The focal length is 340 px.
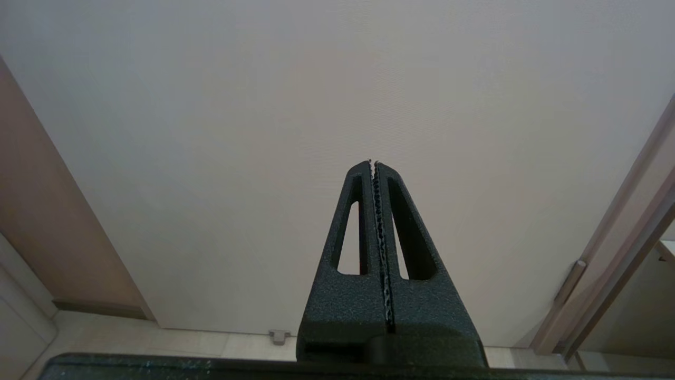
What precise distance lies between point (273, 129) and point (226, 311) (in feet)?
1.69

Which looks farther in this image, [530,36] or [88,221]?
[88,221]

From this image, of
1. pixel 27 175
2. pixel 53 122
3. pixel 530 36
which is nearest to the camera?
pixel 530 36

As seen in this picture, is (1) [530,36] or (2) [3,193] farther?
(2) [3,193]

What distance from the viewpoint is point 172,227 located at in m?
0.65

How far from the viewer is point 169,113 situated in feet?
1.66

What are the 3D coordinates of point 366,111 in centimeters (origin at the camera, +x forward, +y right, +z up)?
(47.3, 3.7, 11.2)

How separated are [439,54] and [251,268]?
0.53 m

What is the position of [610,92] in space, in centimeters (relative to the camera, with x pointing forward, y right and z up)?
(42.1, 33.8, 12.3)

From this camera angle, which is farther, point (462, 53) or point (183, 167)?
point (183, 167)

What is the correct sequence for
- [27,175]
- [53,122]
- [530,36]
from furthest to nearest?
[27,175] > [53,122] > [530,36]

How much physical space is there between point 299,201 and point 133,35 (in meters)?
0.33

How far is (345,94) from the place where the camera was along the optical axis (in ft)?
1.52

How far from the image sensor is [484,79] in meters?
0.43

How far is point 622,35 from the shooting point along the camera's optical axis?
15.09 inches

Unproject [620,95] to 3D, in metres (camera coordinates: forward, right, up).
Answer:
(0.421, 0.350, 0.120)

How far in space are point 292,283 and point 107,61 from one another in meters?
0.50

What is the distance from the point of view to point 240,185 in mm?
575

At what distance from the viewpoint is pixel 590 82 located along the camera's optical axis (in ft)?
1.37

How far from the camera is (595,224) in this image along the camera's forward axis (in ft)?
1.79

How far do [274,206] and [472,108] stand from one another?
13.83 inches

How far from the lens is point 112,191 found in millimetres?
614

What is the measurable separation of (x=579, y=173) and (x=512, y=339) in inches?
17.74
